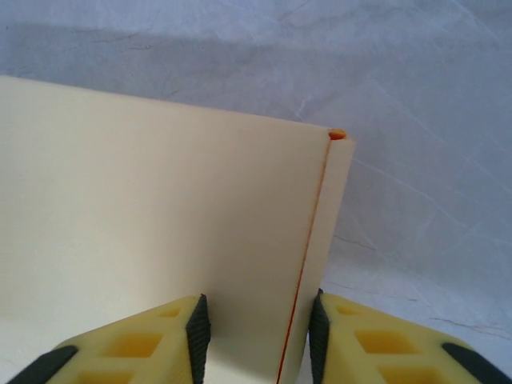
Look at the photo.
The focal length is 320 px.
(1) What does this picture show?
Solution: A two-fingered yellow and black gripper is positioned around the edge of a flat cream-coloured object with a thin orange-red line near its edge, on a grey, scuffed surface.
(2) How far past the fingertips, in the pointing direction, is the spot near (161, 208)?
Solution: About 2.0 centimetres
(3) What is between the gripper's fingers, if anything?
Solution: The edge of a cream-coloured object
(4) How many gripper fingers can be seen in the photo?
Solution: Two gripper fingers can be seen.
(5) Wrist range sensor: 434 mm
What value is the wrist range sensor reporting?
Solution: 434 mm
